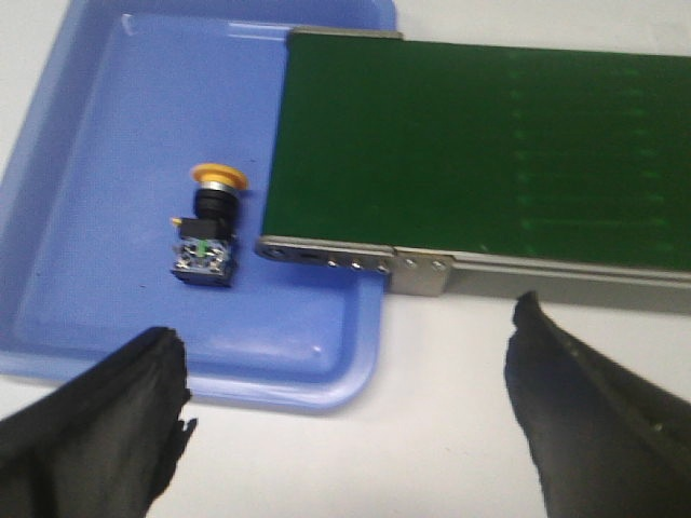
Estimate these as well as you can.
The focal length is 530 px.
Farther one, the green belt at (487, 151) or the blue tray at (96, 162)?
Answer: The blue tray
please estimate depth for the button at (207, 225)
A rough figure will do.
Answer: 14 inches
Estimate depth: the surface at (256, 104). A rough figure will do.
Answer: 16 inches
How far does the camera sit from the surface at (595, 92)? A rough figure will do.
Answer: 13 inches
